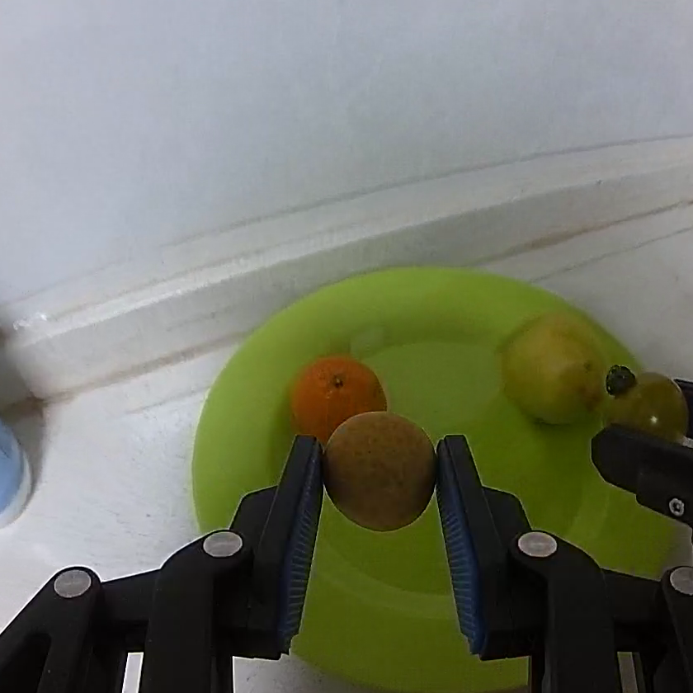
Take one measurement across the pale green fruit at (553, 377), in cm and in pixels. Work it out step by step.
Physical size ≈ 4.9 cm
Edge pixels: (553, 313), (553, 423)
Apparent size = 423 - 313 = 110 px
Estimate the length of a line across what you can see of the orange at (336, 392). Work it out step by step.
Physical size ≈ 4.0 cm
Edge pixels: (292, 418), (373, 372)
Apparent size = √((373 - 292)² + (418 - 372)²) = 93 px
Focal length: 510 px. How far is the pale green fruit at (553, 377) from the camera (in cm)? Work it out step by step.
Distance = focal length · physical size / apparent size = 510 · 4.9 / 110 = 22.7 cm
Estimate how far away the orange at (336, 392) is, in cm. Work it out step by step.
Distance = focal length · physical size / apparent size = 510 · 4.0 / 93 = 21.9 cm
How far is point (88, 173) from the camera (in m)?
0.199
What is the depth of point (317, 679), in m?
0.158
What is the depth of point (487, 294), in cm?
28.0
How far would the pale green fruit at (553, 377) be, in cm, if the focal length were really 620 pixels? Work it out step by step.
Distance = focal length · physical size / apparent size = 620 · 4.9 / 110 = 27.6 cm
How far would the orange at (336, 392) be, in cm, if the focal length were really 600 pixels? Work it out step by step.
Distance = focal length · physical size / apparent size = 600 · 4.0 / 93 = 25.8 cm
